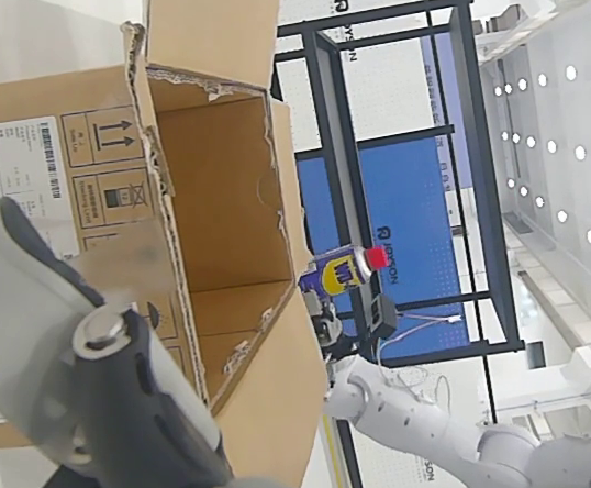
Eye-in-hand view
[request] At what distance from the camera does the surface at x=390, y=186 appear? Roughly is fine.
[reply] 11 feet
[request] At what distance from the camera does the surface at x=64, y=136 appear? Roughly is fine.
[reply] 1 foot
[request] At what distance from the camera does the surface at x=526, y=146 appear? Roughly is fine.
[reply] 21 feet
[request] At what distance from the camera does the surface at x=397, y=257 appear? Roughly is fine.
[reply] 11 feet
